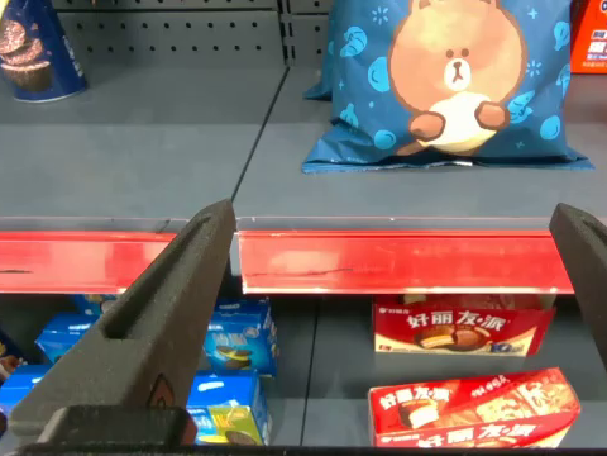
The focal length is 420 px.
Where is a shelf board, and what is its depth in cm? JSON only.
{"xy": [352, 369], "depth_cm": 62.5}
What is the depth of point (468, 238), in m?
0.258
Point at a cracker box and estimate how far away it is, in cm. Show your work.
Location: (507, 411)
Endpoints: (371, 408), (579, 408)
Size in the image = 579 - 371 = 208 px
Physical size ≈ 24.3 cm
Distance = focal length · physical size / size in the image = 420 · 24.3 / 208 = 49.1 cm
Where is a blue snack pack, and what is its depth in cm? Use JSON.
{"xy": [18, 25], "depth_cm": 36.6}
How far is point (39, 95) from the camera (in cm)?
40.8
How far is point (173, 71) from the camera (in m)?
0.481
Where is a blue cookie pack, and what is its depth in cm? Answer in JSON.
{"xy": [448, 69], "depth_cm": 26.0}
